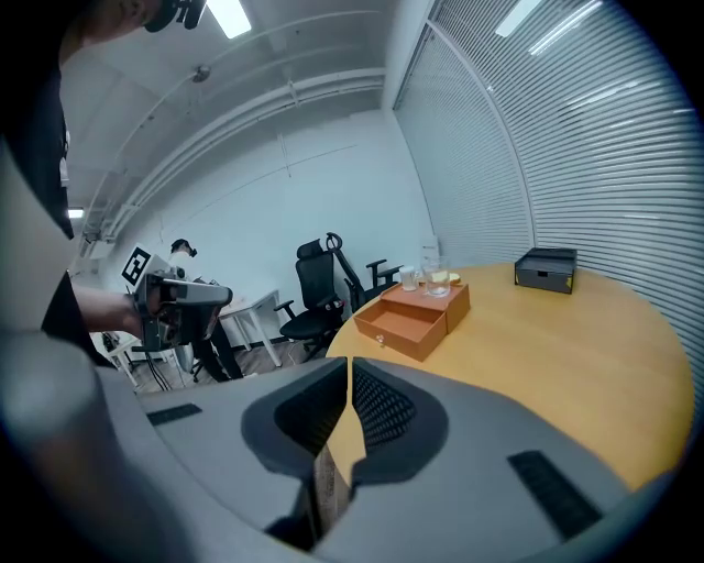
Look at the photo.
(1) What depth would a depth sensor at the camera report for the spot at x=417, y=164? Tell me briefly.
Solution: Roughly 1.45 m.
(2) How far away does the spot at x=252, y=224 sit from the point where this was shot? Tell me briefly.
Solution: Its depth is about 1.83 m.
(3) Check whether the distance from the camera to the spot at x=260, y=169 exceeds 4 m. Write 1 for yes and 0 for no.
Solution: 0
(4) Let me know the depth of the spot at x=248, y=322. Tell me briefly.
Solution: About 2.10 m.
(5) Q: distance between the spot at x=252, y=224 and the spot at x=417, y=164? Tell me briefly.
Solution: Best guess: 2.02 m.
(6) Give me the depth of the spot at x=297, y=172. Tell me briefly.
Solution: That's 1.72 m.
